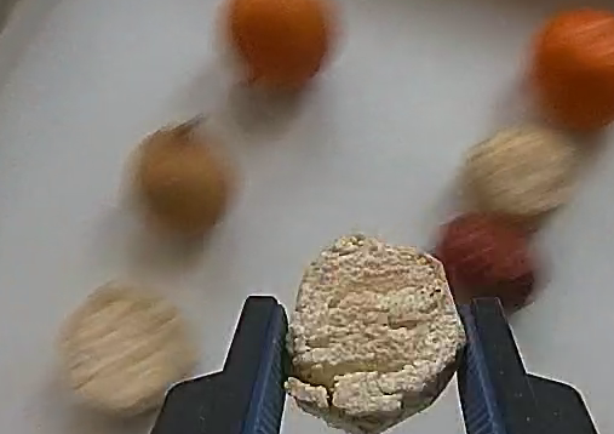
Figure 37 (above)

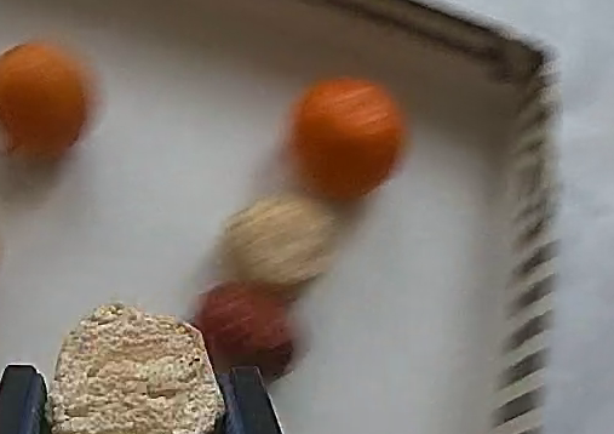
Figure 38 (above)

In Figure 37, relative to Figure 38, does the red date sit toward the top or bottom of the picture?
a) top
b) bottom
a) top
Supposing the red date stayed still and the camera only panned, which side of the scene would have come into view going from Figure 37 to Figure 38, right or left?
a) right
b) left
a) right
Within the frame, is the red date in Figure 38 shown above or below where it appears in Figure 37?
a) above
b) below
b) below
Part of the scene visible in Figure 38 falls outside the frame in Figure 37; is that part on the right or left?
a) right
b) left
a) right
